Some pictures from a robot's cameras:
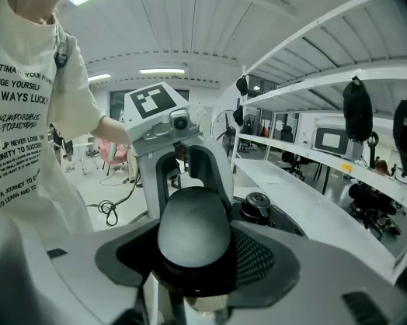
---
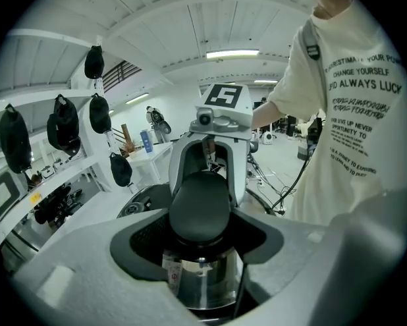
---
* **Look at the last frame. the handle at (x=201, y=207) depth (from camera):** 0.10 m.
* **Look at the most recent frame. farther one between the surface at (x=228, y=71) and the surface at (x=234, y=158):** The surface at (x=228, y=71).
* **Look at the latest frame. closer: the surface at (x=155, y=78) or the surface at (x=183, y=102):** The surface at (x=155, y=78).
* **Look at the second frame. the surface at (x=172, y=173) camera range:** 0.13 m.
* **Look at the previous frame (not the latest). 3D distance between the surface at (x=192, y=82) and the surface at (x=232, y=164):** 3.94 m.
